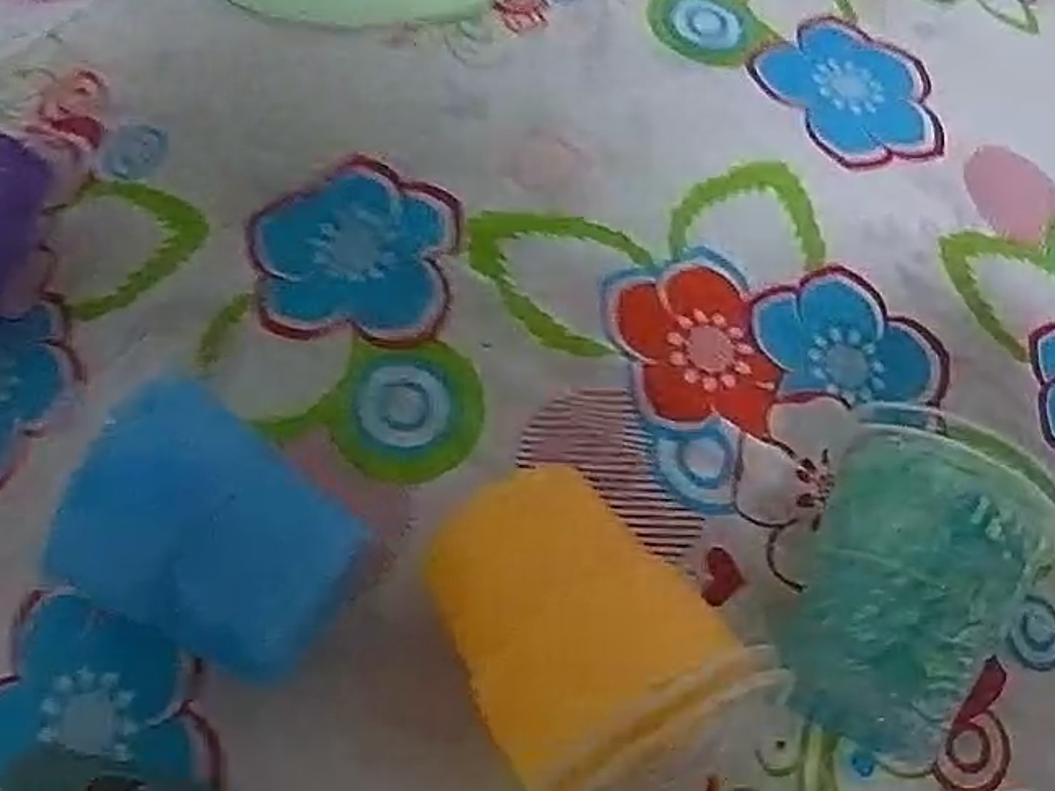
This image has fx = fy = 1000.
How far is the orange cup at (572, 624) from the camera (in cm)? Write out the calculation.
Actual span ≈ 5.8 cm
Edges: (474, 705), (658, 554)
Span in pixels = √((658 - 474)² + (705 - 554)²) = 238 px
Distance from the camera = focal length × actual span / span in pixels = 1000 × 5.8 / 238 = 24.4 cm
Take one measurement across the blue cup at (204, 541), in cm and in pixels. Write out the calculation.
Actual span ≈ 5.7 cm
Edges: (148, 626), (270, 444)
Span in pixels = √((270 - 148)² + (626 - 444)²) = 219 px
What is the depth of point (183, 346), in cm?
31.8
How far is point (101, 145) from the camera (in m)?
0.350
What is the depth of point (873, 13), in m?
0.416
